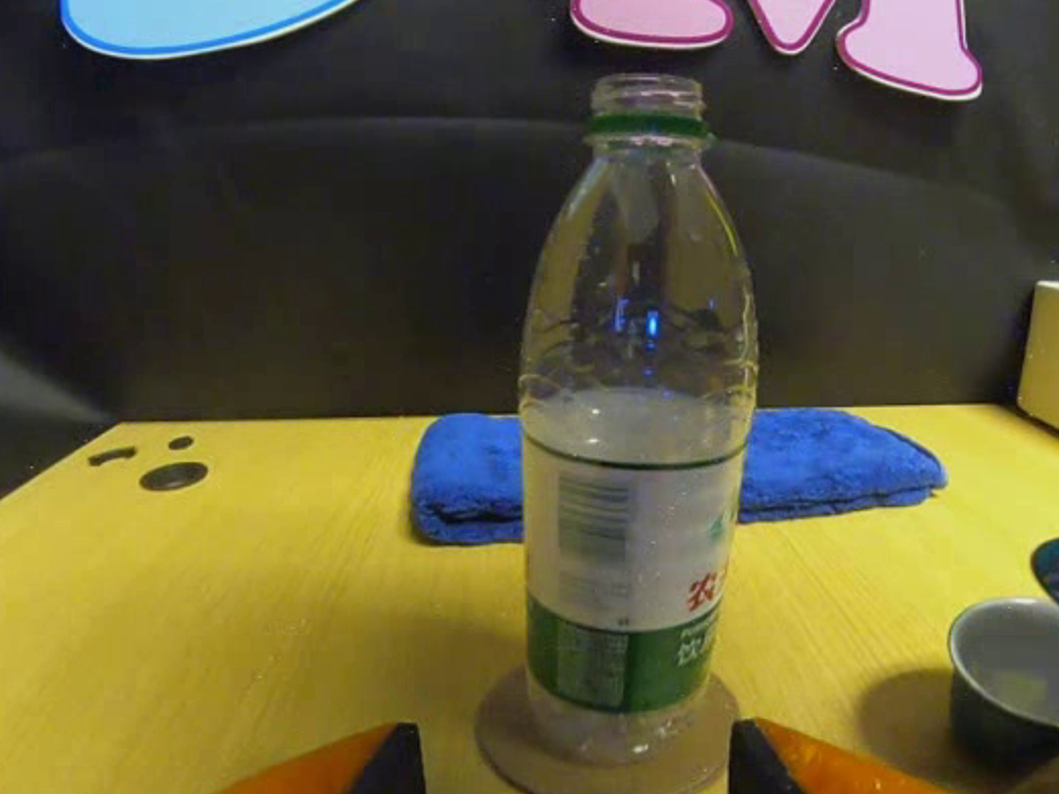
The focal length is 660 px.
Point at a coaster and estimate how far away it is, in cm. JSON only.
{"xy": [673, 772], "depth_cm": 20.1}
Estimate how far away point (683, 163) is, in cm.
14.5
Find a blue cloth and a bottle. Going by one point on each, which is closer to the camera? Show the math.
Blue cloth: pixel (827, 467), depth ≈ 42.1 cm
Bottle: pixel (636, 389), depth ≈ 15.3 cm
Depths: 15.3 < 42.1
Closer: bottle
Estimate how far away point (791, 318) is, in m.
0.532
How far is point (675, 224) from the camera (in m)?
0.145
